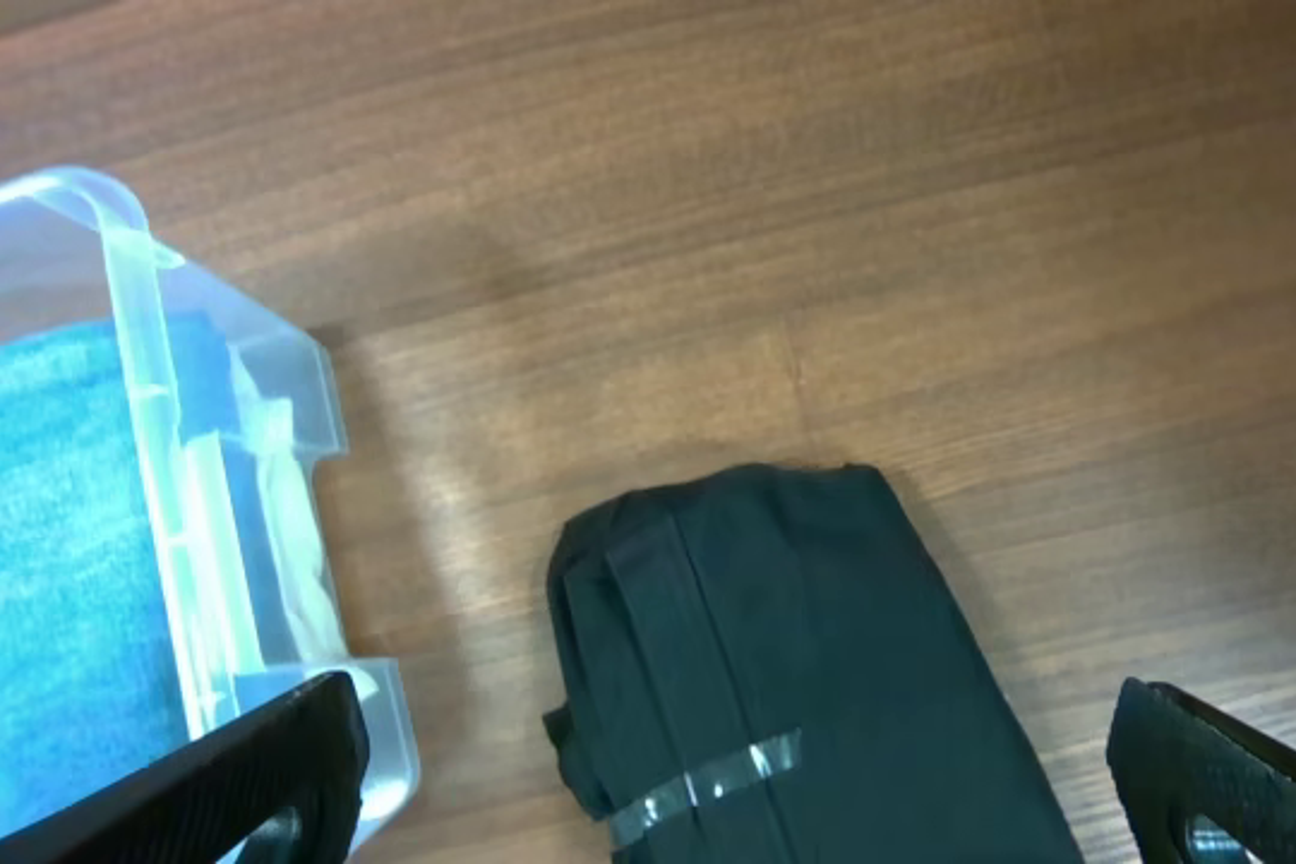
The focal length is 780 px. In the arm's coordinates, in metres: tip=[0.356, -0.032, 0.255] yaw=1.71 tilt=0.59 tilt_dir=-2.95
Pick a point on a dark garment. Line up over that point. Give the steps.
Dark garment: at (759, 622)
Where the gripper would land: (778, 604)
Offset right in the image ~ -0.008 m
Offset up in the image ~ -0.007 m
Image right, in the arm's axes = (cos(yaw), sin(yaw)) = (cos(1.71), sin(1.71)) = (-0.139, 0.990)
Image up, in the arm's axes = (-sin(yaw), cos(yaw)) = (-0.990, -0.139)
Move = offset right * image right + offset up * image up = -0.008 * (-0.139, 0.990) + (-0.007) * (-0.990, -0.139) = (0.008, -0.007) m
Goal = tip + move = (0.356, -0.032) + (0.008, -0.007) = (0.364, -0.039) m
Length of the move = sqrt(0.008**2 + (-0.007)**2) = 0.011 m
Lined up before moving (within 0.02 m)? 0.011 < 0.02, so yes
